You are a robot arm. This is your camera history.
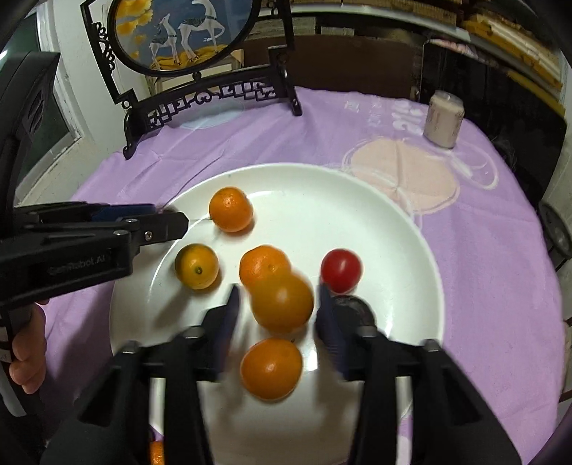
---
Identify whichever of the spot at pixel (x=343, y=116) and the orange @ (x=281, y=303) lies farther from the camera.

The spot at pixel (x=343, y=116).

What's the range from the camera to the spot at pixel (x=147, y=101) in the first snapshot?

Roughly 35.9 centimetres.

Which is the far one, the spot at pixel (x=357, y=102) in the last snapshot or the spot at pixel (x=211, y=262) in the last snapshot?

The spot at pixel (x=357, y=102) in the last snapshot.

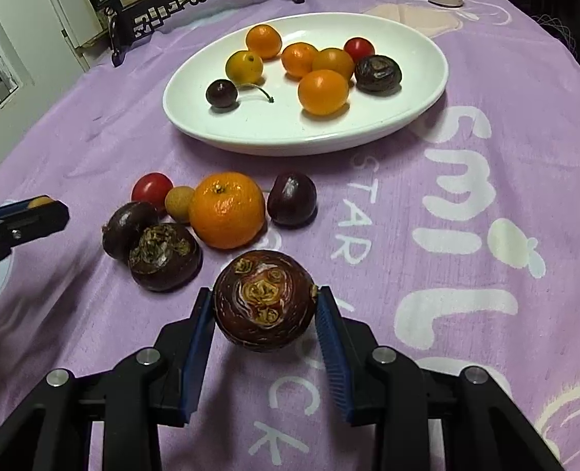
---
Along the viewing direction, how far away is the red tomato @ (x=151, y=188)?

Roughly 19.8 centimetres.

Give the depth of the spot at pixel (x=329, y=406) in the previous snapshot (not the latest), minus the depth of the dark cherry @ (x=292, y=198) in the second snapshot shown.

-6.3 centimetres.

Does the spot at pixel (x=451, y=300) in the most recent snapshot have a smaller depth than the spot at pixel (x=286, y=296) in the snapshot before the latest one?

No.

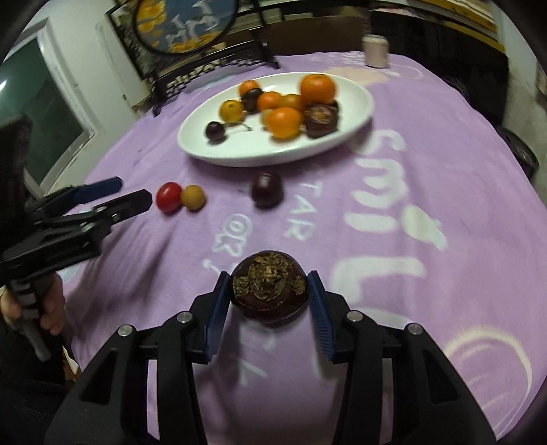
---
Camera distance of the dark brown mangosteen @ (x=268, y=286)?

Roughly 10.2 centimetres.

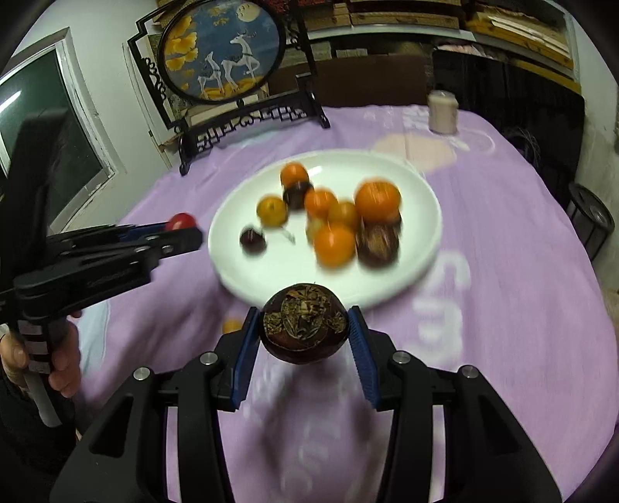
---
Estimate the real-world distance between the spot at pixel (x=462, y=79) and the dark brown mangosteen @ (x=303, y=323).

Roughly 332.6 centimetres.

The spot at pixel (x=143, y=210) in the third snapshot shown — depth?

Roughly 14.9 centimetres.

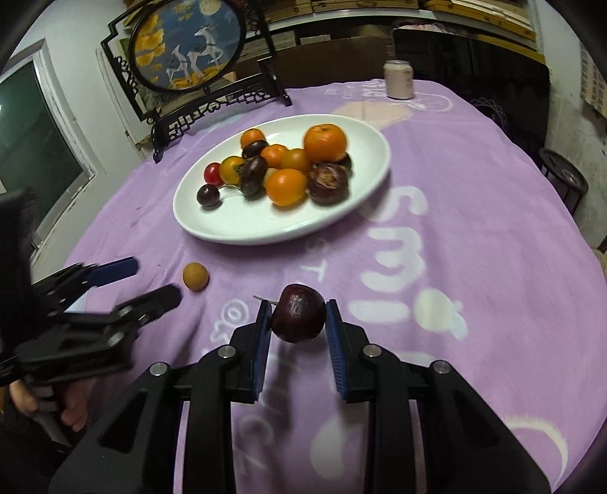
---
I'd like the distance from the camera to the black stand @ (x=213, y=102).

Roughly 51.1 centimetres.

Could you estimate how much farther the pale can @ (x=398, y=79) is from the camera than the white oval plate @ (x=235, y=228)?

Roughly 14.0 centimetres.

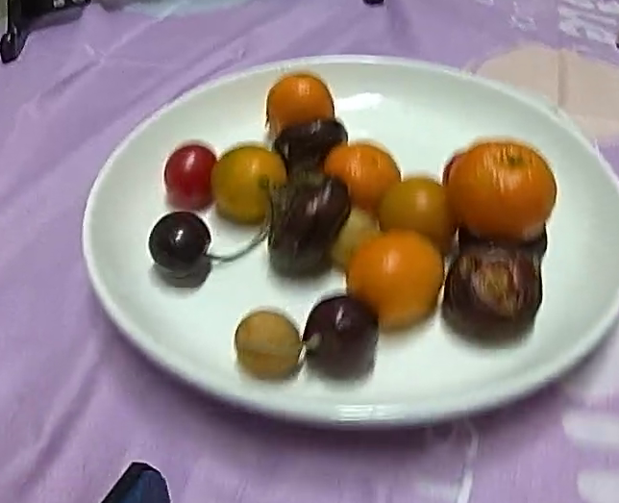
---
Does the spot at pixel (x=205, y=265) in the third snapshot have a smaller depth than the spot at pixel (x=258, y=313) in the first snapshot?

No.

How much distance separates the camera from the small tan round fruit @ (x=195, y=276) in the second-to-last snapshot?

Roughly 18.8 centimetres.

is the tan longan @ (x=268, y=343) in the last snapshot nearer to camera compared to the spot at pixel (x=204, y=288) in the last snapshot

Yes.

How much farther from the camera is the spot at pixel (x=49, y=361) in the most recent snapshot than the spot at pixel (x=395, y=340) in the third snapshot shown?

17.7 centimetres.

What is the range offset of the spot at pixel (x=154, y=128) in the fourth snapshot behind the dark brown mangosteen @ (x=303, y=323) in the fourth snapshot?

Roughly 102.7 centimetres.

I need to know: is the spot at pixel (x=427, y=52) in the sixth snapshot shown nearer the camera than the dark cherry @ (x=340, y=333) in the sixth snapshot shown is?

No.

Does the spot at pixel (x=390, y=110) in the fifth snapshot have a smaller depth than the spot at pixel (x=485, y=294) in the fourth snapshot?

No.

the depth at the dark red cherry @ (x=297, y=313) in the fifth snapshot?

Roughly 11.2 centimetres.

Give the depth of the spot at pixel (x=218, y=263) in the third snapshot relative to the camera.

Roughly 15.7 centimetres.

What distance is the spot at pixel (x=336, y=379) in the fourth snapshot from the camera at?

Roughly 16.1 centimetres.

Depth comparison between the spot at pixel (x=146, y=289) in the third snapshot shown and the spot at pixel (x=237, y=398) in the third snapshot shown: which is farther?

The spot at pixel (x=146, y=289) in the third snapshot shown.

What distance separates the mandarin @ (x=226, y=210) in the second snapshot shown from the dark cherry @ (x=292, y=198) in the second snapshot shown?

Roughly 3.7 centimetres.

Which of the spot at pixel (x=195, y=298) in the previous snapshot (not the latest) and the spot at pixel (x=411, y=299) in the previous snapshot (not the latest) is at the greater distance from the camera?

The spot at pixel (x=195, y=298) in the previous snapshot (not the latest).

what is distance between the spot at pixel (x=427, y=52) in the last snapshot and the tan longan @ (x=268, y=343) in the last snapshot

Roughly 33.4 centimetres.

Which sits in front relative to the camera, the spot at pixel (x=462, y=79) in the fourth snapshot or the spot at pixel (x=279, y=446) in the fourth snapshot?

The spot at pixel (x=279, y=446) in the fourth snapshot.

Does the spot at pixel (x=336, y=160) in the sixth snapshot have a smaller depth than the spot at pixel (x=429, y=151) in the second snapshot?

No.

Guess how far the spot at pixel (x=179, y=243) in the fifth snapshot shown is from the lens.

Roughly 24.4 centimetres.

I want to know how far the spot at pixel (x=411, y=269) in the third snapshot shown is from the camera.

Roughly 11.5 centimetres.

